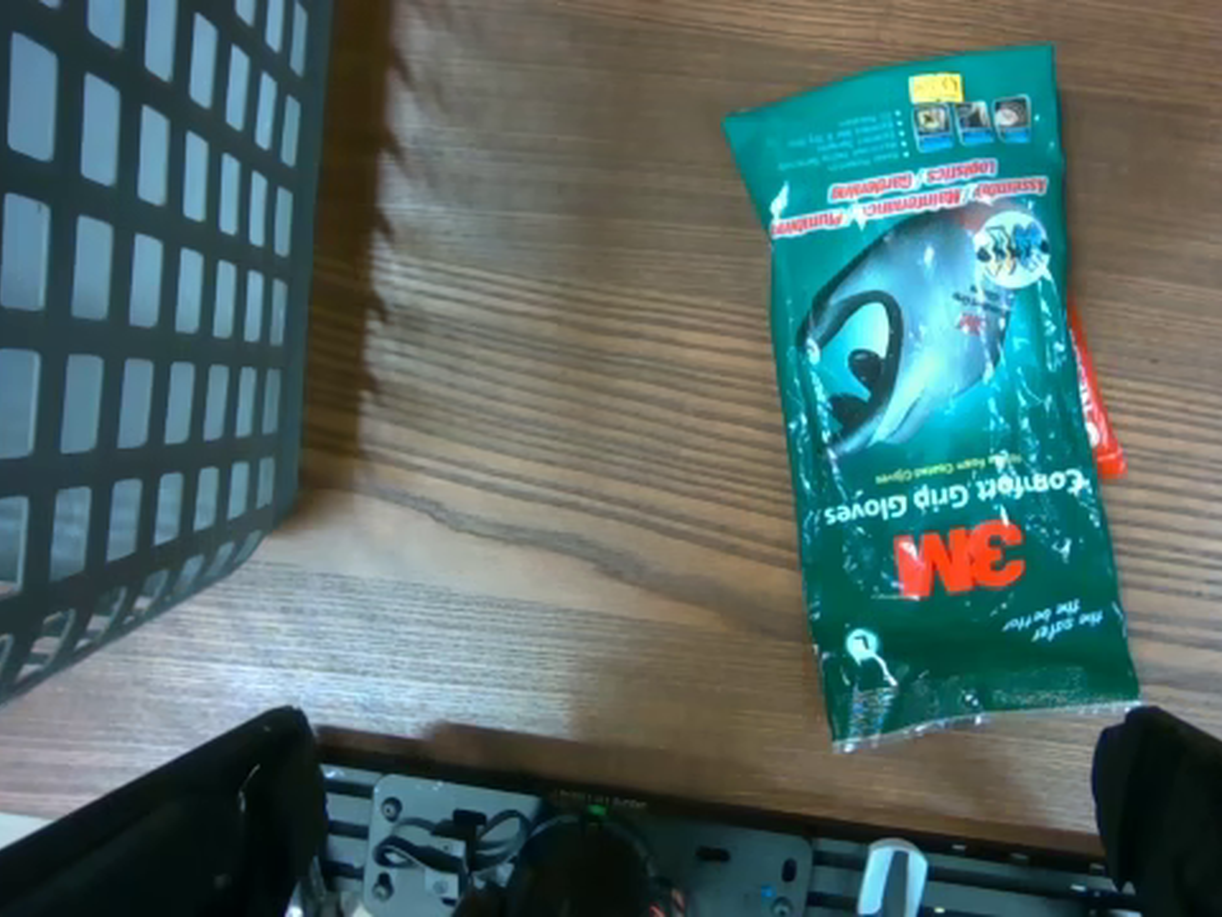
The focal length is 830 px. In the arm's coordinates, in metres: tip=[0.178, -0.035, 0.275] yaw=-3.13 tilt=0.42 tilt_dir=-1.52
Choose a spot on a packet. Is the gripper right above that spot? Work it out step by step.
Packet: pixel (899, 164)
Where the gripper would land: (733, 507)
Gap right in the image ≈ 0.068 m
Gap up in the image ≈ 0.146 m
Image right, in the arm's axes = (cos(yaw), sin(yaw)) = (cos(-3.13), sin(-3.13)) = (-1.000, -0.012)
Image up, in the arm's axes = (-sin(yaw), cos(yaw)) = (0.012, -1.000)
Move = gap right × image right + gap up × image up = 0.068 × (-1.000, -0.012) + 0.146 × (0.012, -1.000) = (-0.066, -0.147) m
New position = tip + move = (0.178, -0.035) + (-0.066, -0.147) = (0.112, -0.182) m
Length of the move = √((-0.066)² + (-0.147)²) = 0.161 m
Lined up (within 0.02 m)? 0.161 ≥ 0.02, so no
